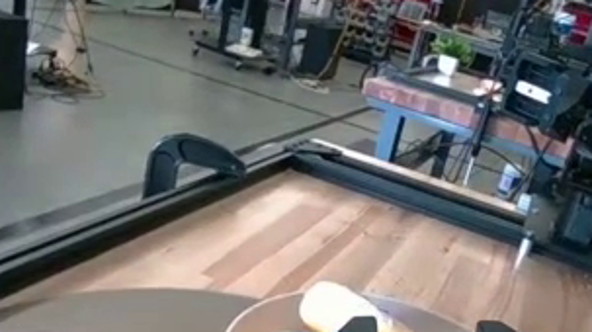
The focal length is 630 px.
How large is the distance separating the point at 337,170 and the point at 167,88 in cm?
474.7

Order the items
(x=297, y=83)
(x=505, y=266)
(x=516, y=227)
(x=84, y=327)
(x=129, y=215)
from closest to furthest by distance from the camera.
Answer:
(x=84, y=327) < (x=129, y=215) < (x=505, y=266) < (x=516, y=227) < (x=297, y=83)

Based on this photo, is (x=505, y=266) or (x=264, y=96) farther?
(x=264, y=96)

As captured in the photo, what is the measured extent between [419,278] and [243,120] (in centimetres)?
441.0

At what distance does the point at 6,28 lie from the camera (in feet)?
12.80

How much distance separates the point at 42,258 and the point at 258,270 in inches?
6.57

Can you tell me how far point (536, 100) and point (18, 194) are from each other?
2.75m

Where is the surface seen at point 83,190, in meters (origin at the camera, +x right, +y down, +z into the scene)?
(-0.973, 0.125, 3.099)

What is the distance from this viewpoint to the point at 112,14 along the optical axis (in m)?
6.88

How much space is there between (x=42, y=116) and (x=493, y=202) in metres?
3.67

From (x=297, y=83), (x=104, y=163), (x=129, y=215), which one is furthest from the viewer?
(x=297, y=83)

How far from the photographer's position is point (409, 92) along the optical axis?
1.96 meters

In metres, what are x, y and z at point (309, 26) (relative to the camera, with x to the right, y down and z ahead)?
(0.151, -1.258, 6.017)

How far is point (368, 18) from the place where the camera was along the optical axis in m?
5.86

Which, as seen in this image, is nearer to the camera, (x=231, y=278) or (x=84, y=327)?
(x=84, y=327)

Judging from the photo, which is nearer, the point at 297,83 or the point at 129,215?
the point at 129,215

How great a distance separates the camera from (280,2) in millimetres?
6324

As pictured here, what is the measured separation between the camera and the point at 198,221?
0.62 m

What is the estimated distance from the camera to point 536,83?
58.9cm

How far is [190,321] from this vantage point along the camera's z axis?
1.463 feet

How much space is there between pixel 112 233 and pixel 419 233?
1.116ft

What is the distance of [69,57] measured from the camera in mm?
5195

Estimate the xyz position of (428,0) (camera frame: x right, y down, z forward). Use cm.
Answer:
(115.6, -140.6, 553.2)
